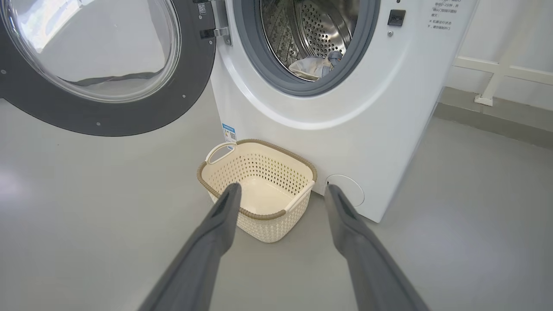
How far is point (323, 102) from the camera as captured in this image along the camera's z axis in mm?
454

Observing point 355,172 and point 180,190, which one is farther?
point 180,190

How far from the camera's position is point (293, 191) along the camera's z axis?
605 mm

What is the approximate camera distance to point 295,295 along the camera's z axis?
0.409m

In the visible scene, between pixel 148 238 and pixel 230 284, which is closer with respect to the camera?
pixel 230 284

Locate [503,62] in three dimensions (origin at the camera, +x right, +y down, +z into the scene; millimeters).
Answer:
(863, -347, 761)

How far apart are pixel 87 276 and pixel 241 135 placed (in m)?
0.509

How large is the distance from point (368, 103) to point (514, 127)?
0.925 m

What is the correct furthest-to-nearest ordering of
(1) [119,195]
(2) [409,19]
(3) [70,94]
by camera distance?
(1) [119,195] → (3) [70,94] → (2) [409,19]

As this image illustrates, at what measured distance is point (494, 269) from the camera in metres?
0.429

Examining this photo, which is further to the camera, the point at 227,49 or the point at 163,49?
the point at 227,49

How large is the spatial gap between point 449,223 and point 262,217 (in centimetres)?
49.0

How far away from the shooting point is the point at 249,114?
600 millimetres

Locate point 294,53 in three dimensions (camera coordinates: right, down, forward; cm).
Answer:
(5.1, -26.7, 56.6)

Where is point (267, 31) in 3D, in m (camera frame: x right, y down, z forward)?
(-0.022, -0.311, 0.538)

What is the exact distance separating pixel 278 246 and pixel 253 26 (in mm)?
523

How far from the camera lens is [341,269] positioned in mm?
445

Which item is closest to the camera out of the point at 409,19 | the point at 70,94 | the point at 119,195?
the point at 409,19

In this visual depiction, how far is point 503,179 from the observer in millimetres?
651

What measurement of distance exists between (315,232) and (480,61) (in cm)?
90.8

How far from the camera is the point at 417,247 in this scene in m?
0.478

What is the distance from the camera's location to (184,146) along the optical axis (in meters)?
0.844

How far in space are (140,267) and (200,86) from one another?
444mm
